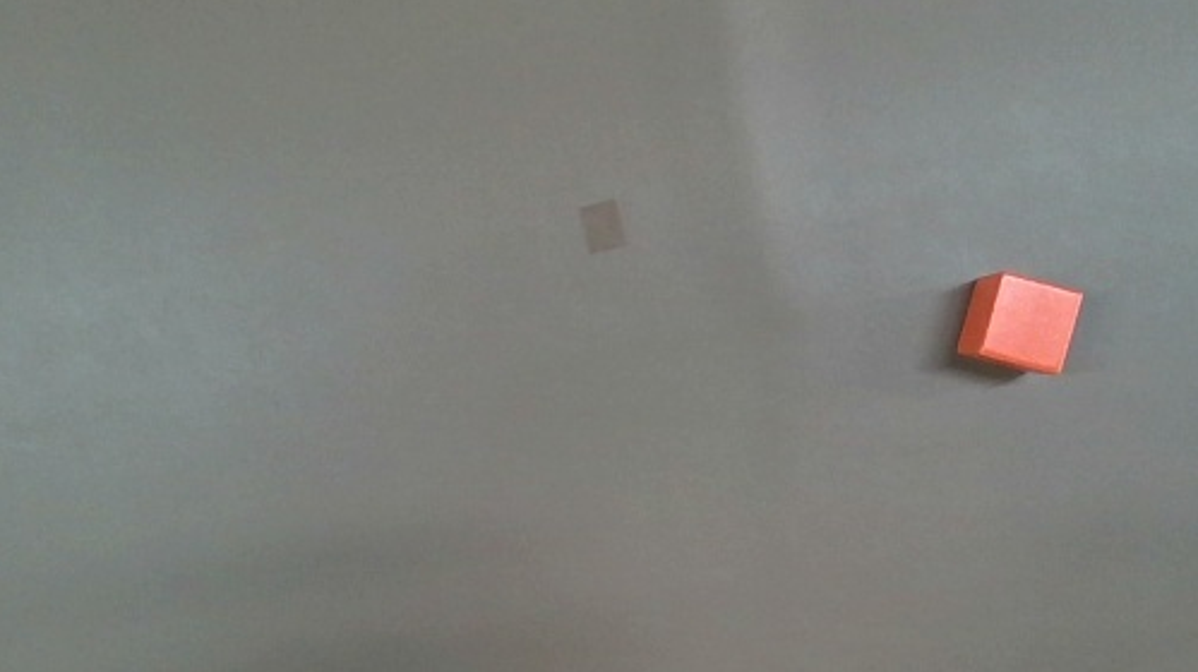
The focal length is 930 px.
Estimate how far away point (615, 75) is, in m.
0.57
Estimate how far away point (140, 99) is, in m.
0.58
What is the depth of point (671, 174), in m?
0.58
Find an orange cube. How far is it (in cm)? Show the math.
Pixel: (1021, 318)
Opposite edges: (969, 309), (1072, 335)
Size in pixels = sqrt((1072 - 969)^2 + (335 - 309)^2) = 106 px
True size ≈ 6.0 cm
Distance from the camera = focal length * true size / size in pixels = 930 * 6.0 / 106 = 52.6 cm
